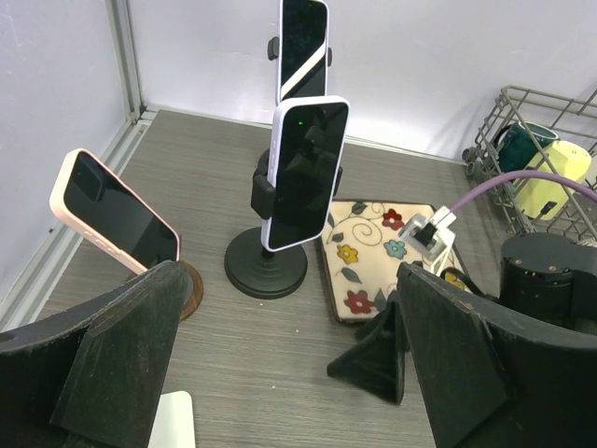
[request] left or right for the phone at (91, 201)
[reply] Left.
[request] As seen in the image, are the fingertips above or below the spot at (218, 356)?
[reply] Above.
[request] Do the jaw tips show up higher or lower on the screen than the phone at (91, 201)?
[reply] Lower.
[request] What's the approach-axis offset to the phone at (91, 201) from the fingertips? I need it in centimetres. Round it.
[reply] Approximately 13 cm.
